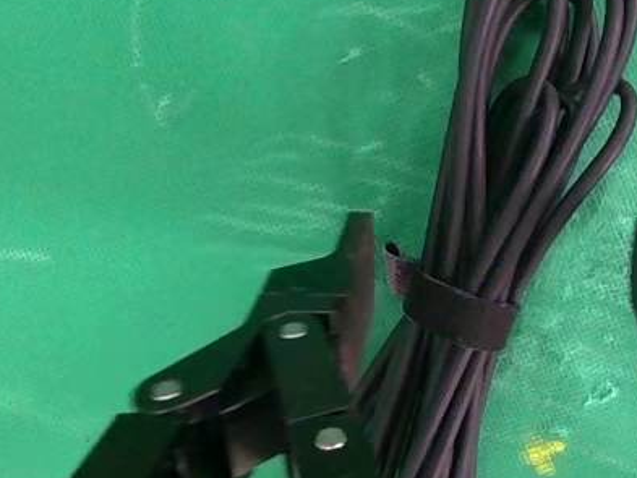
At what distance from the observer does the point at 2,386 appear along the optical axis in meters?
0.204

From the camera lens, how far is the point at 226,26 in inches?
6.87

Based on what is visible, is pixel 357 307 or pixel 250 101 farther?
pixel 250 101

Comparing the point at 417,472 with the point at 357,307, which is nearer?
the point at 357,307

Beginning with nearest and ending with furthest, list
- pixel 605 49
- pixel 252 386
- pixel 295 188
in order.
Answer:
1. pixel 252 386
2. pixel 605 49
3. pixel 295 188

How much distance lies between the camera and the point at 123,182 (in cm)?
18.7

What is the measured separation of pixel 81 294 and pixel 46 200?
0.082 ft

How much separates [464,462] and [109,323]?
97 millimetres

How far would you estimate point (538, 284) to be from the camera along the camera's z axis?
0.571 feet

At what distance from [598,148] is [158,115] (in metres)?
0.108

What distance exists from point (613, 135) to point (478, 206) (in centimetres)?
3.7

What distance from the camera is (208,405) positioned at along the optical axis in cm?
10.9

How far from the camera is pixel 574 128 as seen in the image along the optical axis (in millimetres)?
149

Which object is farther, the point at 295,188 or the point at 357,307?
the point at 295,188

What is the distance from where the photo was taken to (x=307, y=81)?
174 millimetres

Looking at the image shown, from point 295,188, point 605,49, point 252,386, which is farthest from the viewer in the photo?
point 295,188

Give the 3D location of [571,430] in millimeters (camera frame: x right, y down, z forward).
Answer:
(67, 51, 180)

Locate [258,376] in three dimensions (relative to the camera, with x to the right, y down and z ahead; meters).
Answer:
(-0.009, 0.022, 0.119)

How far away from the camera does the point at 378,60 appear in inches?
6.68

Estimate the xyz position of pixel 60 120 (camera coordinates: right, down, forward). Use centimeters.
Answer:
(-6.1, -2.9, 18.7)

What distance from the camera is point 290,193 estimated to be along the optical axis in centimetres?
18.0

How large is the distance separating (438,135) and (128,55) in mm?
77

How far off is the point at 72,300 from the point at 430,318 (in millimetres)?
93
